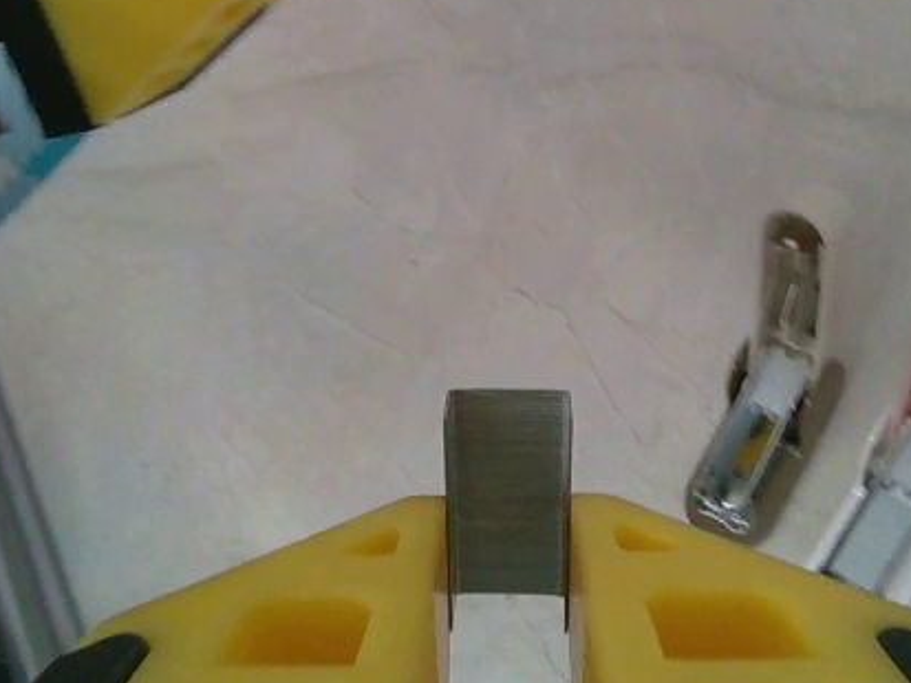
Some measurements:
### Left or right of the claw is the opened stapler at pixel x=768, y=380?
Looks like right.

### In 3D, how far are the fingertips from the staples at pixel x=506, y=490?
About 0.7 centimetres straight-line.

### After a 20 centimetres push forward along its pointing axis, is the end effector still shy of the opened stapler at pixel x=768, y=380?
No

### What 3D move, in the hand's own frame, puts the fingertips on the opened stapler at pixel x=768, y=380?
Move the gripper 8.1 centimetres to the right, 8.8 centimetres down and 14.6 centimetres forward.

